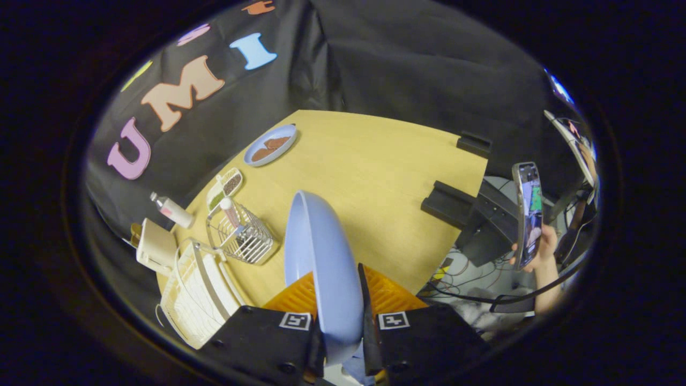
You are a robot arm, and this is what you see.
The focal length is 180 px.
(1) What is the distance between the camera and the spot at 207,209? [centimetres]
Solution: Estimated at 46.1 centimetres.
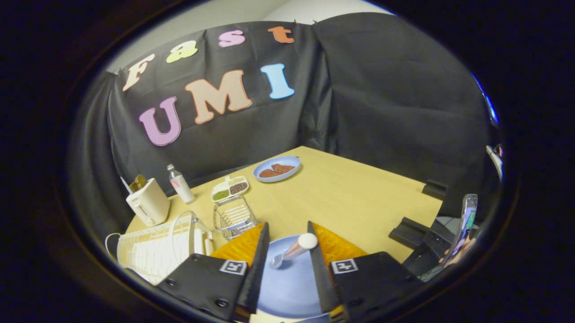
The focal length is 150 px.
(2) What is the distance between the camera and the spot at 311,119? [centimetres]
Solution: Estimated at 102.3 centimetres.
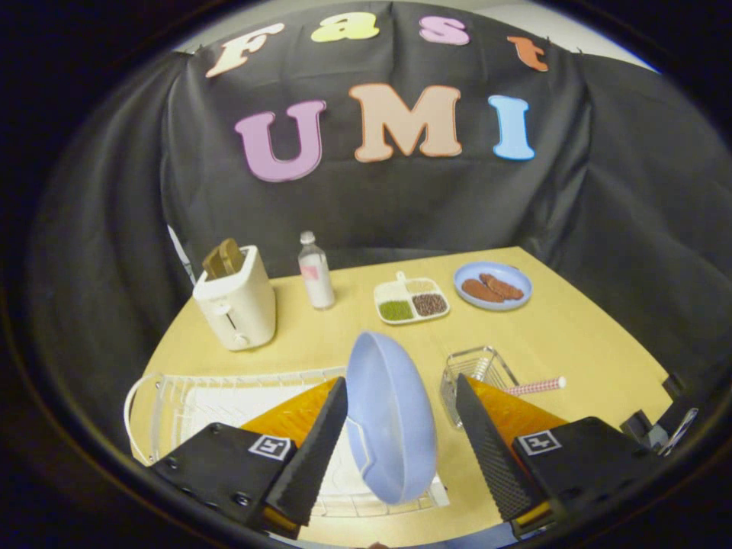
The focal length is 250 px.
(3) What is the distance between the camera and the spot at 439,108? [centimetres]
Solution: Estimated at 64.0 centimetres.
